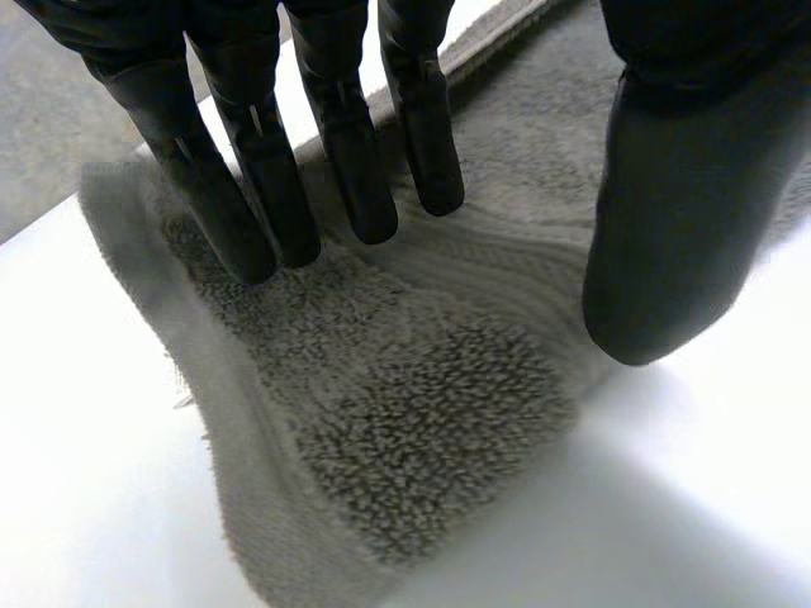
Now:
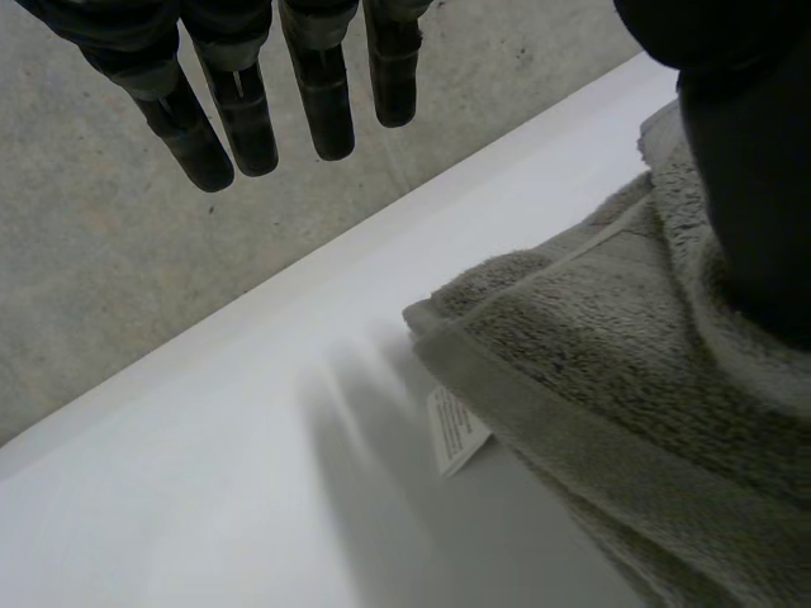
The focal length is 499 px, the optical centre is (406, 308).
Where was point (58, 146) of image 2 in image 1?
out of view
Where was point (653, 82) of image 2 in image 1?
out of view
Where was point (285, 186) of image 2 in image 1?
out of view
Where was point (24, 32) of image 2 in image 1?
out of view
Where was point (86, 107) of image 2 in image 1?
out of view
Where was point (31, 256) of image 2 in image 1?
out of view
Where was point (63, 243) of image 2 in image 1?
out of view
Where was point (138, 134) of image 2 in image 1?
out of view
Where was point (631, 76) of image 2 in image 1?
out of view
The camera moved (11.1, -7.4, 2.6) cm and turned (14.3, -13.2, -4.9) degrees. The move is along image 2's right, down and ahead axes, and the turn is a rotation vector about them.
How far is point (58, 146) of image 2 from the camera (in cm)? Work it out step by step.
Same point in image 1: out of view, so can't triangulate
Depth ≈ 49.3 cm
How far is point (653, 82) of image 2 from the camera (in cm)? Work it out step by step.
Same point in image 1: out of view, so can't triangulate
Depth ≈ 48.8 cm
